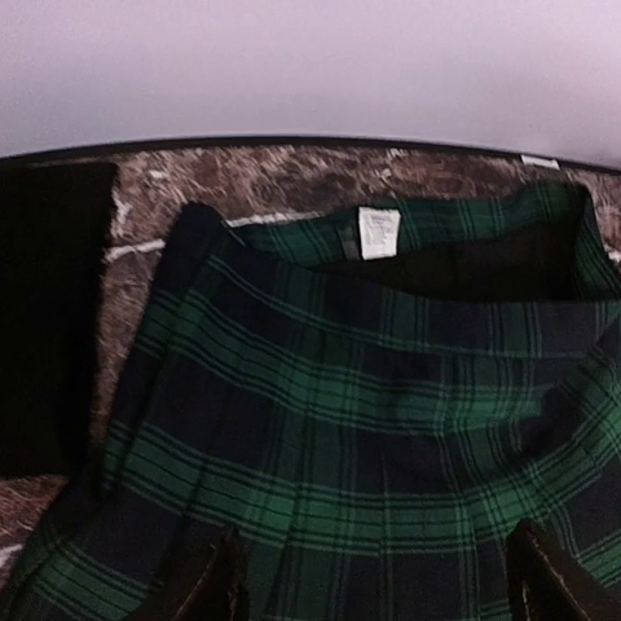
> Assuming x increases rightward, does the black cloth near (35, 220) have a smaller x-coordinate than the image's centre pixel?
Yes.
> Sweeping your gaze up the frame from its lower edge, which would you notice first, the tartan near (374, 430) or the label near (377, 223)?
The tartan.
